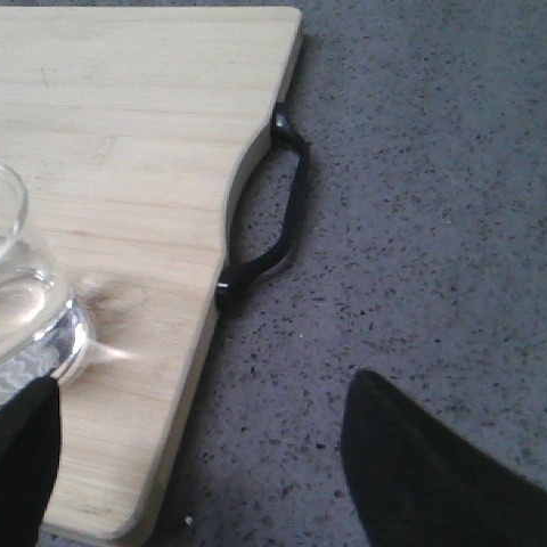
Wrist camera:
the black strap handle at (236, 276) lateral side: right
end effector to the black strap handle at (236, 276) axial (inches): 3
